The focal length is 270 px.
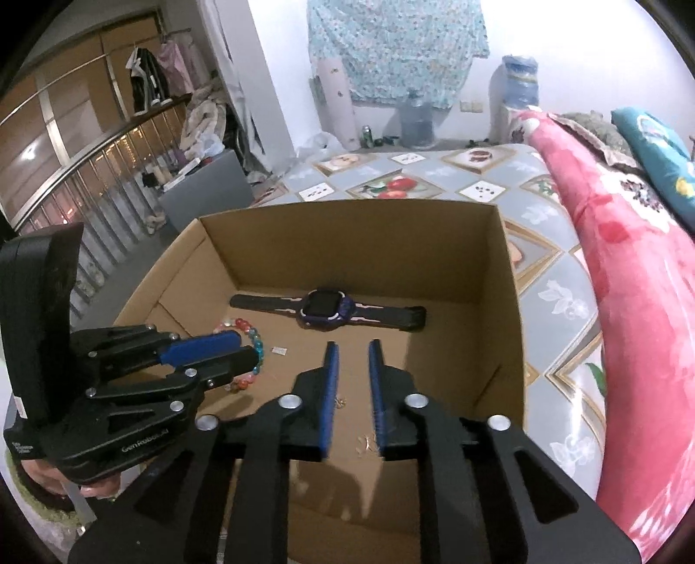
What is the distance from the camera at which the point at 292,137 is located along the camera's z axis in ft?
5.298

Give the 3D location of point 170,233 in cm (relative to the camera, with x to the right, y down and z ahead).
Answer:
(-145.0, -41.7, 171.4)

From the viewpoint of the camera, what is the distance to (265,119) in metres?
1.529

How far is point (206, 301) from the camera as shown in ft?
0.913

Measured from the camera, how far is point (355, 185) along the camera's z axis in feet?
1.502

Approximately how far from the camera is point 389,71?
4.817ft

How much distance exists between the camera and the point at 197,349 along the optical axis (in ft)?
0.484

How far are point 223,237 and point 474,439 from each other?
295 millimetres

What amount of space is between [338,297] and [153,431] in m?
0.209

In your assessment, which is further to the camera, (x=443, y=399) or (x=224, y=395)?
(x=224, y=395)

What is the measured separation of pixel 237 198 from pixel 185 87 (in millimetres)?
1314

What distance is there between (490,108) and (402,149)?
2.516ft

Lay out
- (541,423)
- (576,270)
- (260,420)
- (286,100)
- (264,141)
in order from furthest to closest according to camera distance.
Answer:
(264,141), (286,100), (576,270), (541,423), (260,420)

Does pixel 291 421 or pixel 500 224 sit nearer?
pixel 291 421

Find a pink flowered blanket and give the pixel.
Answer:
(630, 304)

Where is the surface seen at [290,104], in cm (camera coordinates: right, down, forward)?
(-44.8, -125.8, 150.1)

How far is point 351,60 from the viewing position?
146.5 centimetres

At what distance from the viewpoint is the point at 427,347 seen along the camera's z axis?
222 mm
